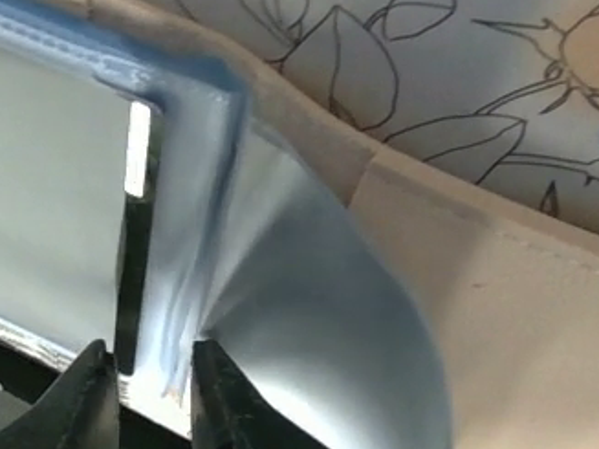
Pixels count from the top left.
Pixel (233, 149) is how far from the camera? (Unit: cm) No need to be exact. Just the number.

11

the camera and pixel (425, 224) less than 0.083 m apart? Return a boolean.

false

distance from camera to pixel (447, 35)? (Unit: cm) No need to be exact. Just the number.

9

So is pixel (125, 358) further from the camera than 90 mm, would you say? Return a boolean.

true

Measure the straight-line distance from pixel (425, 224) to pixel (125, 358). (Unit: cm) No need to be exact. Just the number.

9

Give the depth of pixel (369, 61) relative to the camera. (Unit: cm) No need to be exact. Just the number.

10

